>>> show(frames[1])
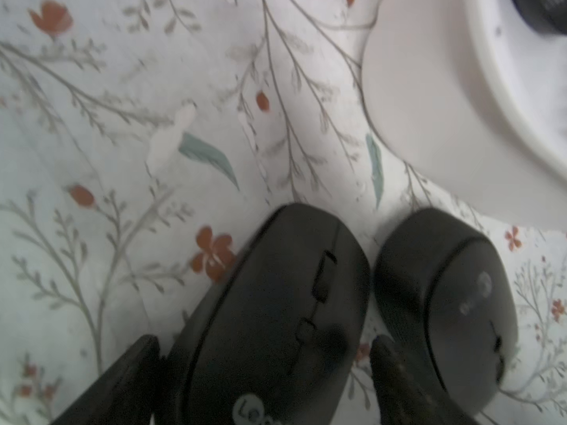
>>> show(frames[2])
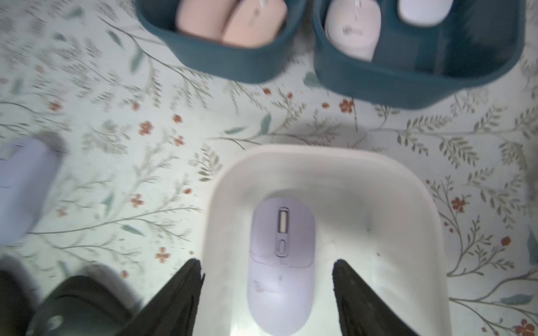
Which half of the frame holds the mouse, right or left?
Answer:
right
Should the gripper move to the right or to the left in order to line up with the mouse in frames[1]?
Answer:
right
